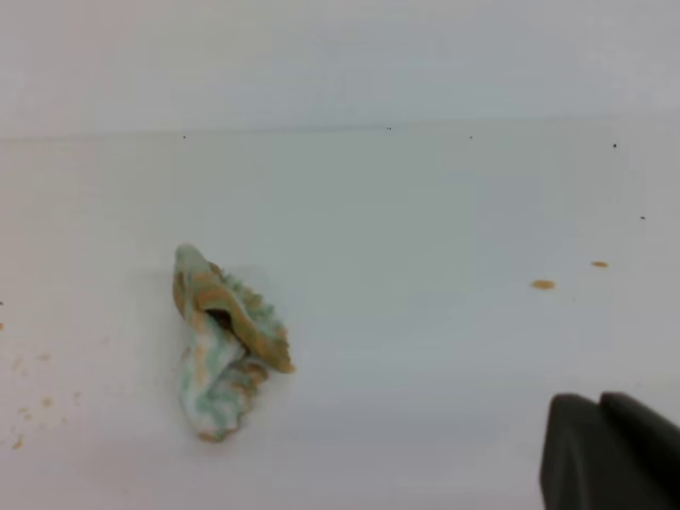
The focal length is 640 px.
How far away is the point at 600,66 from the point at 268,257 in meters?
0.381

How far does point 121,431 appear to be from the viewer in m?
0.321

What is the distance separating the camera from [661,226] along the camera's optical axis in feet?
1.567

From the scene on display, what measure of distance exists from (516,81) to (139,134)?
354 mm

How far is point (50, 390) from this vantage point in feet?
1.118

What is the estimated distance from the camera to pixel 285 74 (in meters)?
0.592

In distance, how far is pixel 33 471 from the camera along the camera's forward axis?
0.302 m

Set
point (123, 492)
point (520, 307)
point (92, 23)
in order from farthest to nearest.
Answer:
point (92, 23), point (520, 307), point (123, 492)

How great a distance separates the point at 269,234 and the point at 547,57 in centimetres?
32.4

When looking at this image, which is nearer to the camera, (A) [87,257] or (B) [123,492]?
(B) [123,492]

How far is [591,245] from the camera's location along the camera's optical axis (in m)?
0.454

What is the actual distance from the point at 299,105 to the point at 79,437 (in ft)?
1.270

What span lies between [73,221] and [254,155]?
0.165 meters

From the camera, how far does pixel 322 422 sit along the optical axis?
325mm

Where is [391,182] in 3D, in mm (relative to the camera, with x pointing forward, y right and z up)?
(521, 51, 74)

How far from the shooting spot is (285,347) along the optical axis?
0.350m

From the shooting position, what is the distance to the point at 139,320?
1.270 feet

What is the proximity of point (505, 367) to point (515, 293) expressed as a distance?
0.067 meters

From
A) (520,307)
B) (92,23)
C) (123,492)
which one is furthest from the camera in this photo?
(92,23)

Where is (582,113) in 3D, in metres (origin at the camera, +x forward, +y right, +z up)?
(0.624, 0.243, 0.154)

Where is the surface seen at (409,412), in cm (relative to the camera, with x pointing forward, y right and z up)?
(33.2, 4.2, -7.1)

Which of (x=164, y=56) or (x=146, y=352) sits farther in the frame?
(x=164, y=56)

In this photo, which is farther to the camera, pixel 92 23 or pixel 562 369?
pixel 92 23
